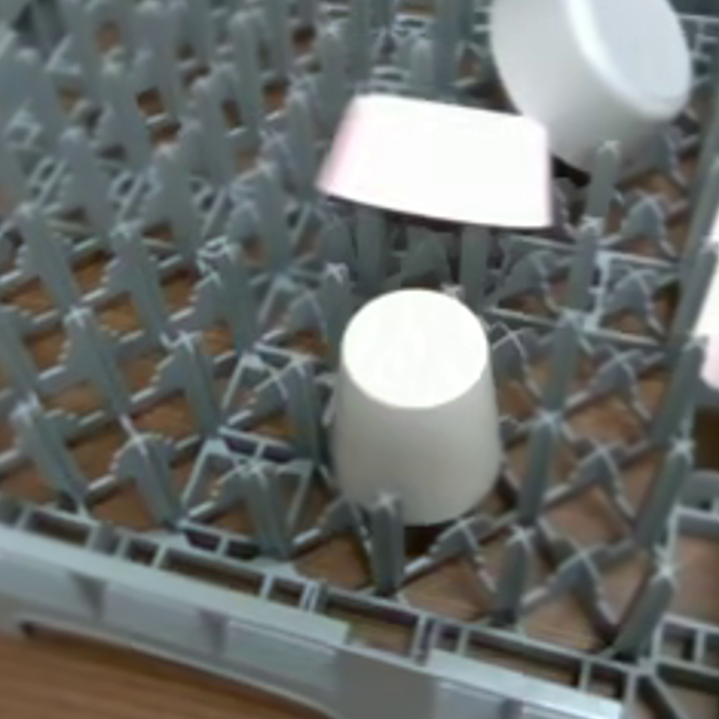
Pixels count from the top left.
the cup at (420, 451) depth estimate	40 centimetres
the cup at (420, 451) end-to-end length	10 centimetres
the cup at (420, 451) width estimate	6 centimetres
